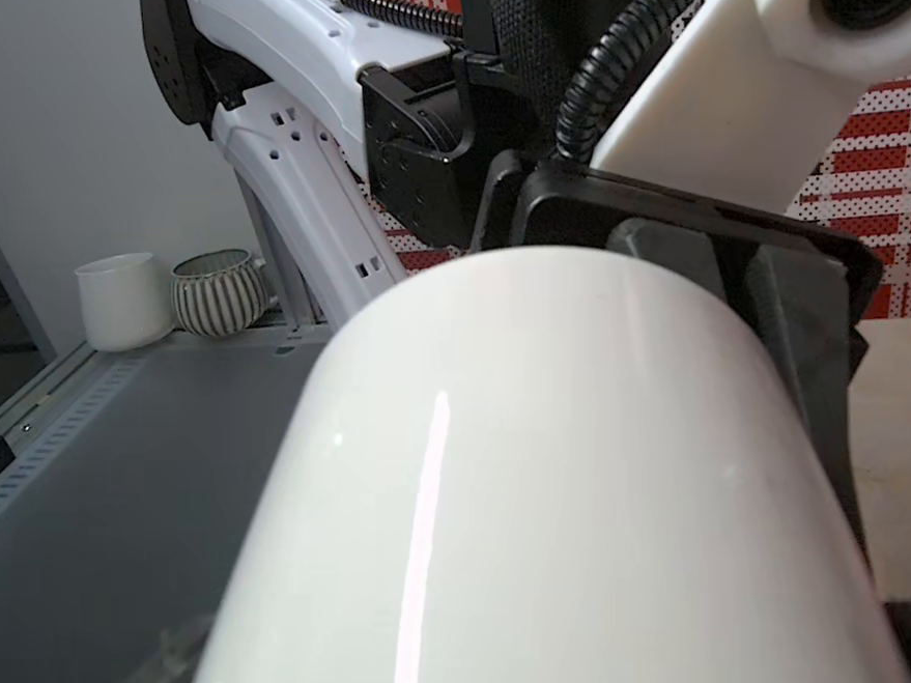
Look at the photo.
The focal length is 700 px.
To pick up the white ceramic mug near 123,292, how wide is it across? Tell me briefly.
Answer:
Edge to edge, the white ceramic mug near 123,292 spans 97 millimeters.
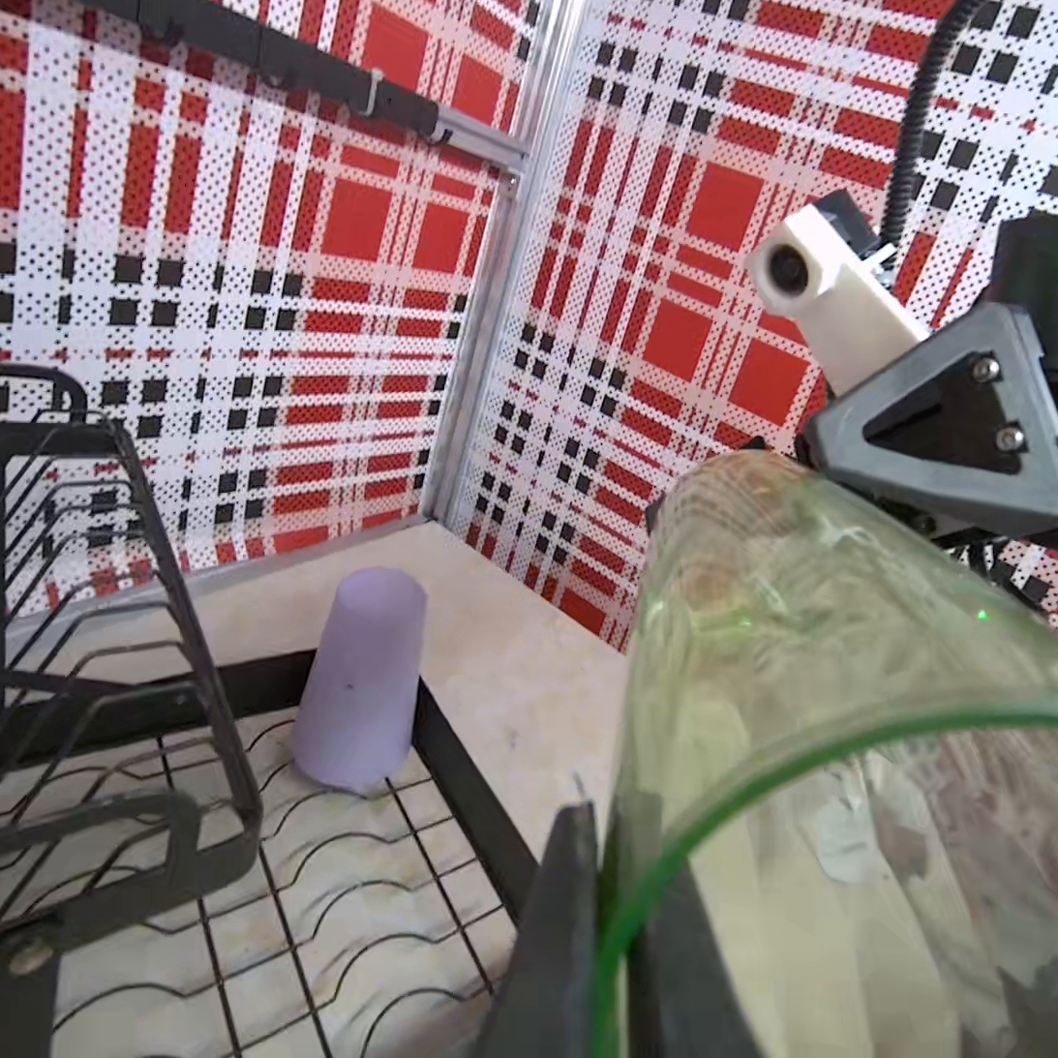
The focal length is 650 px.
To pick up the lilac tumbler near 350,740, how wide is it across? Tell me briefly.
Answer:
Edge to edge, the lilac tumbler near 350,740 spans 72 millimeters.
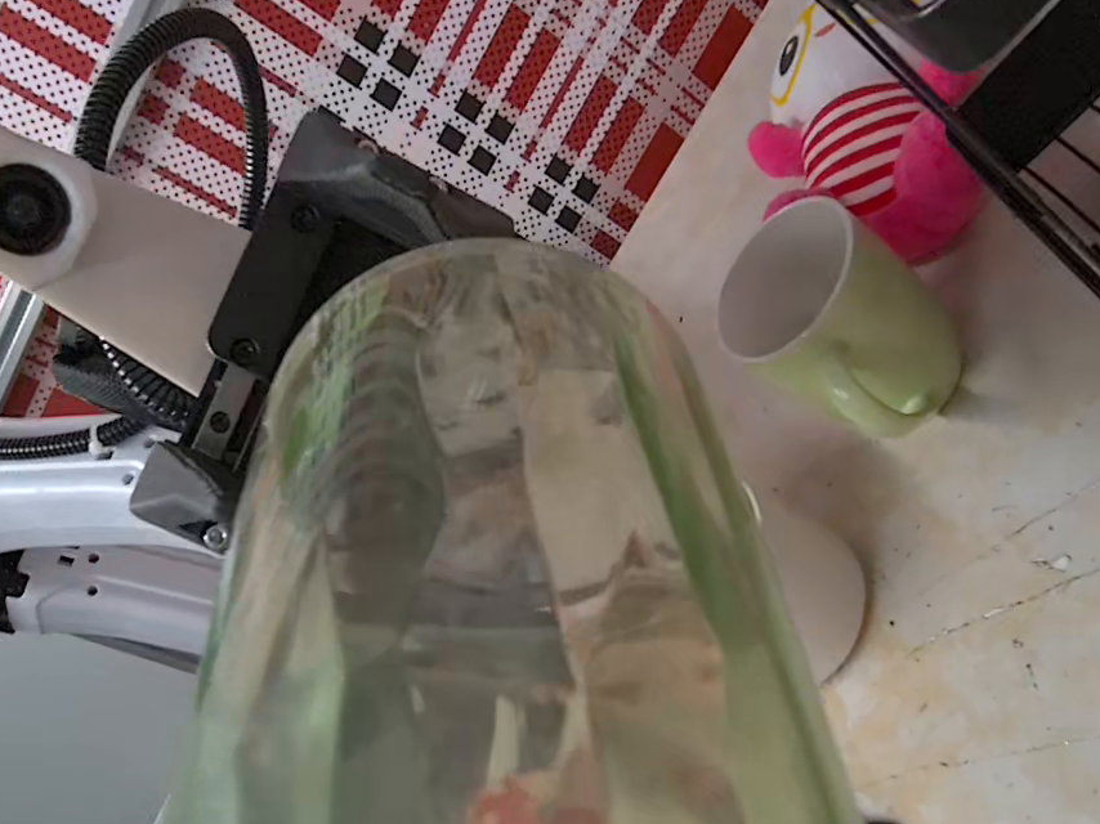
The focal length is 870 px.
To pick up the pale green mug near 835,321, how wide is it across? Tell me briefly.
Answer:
Edge to edge, the pale green mug near 835,321 spans 75 millimeters.
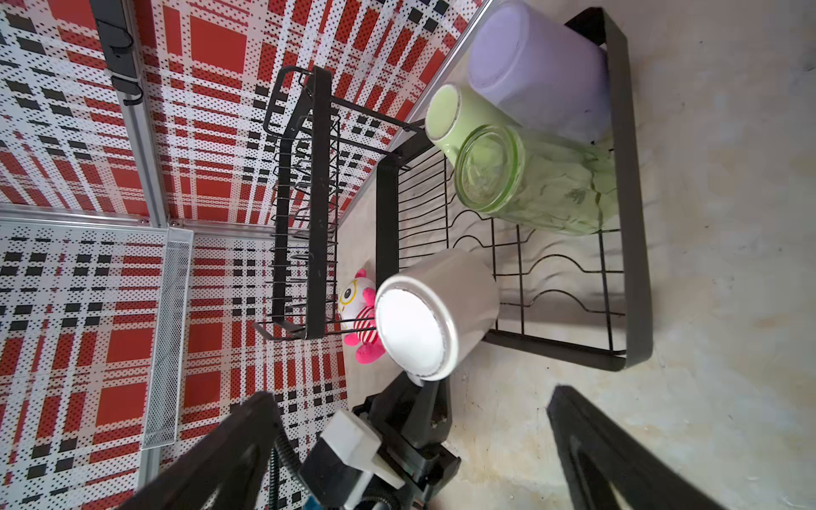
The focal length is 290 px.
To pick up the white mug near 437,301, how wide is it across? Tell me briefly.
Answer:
Edge to edge, the white mug near 437,301 spans 113 millimeters.
